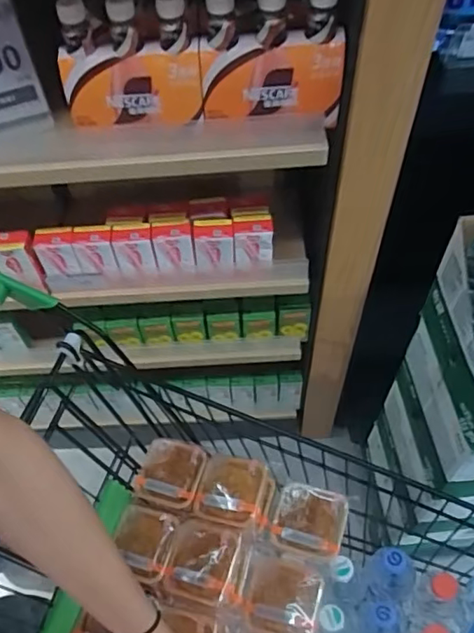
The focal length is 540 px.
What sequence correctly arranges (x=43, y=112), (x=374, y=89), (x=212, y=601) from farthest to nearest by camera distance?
(x=43, y=112) → (x=374, y=89) → (x=212, y=601)

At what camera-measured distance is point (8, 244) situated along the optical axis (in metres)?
0.905

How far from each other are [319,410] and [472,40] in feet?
2.658

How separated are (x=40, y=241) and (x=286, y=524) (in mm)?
593

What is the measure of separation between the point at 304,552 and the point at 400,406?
420 millimetres

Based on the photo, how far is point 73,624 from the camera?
2.065ft

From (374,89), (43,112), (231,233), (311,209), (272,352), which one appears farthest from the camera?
(272,352)

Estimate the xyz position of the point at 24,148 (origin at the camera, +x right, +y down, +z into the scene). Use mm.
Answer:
(-291, -222, 778)

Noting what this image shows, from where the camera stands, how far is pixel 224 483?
714mm

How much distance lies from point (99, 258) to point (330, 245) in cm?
38.2

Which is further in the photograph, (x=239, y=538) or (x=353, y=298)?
(x=353, y=298)

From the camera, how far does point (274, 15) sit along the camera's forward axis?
26.44 inches

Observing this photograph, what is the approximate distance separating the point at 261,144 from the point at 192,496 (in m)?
0.482

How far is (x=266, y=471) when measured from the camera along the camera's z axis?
0.710m

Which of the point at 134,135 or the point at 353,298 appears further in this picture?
the point at 353,298

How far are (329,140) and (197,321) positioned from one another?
0.439m

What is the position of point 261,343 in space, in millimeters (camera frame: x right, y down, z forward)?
(49, 61, 1115)

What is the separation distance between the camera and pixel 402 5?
0.620m

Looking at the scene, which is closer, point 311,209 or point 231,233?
point 231,233

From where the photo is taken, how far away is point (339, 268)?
944mm

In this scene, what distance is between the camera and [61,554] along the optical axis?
0.407 meters

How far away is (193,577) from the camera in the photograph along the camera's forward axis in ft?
2.085

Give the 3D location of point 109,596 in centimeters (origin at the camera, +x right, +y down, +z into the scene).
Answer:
(-10.6, 23.4, 42.1)
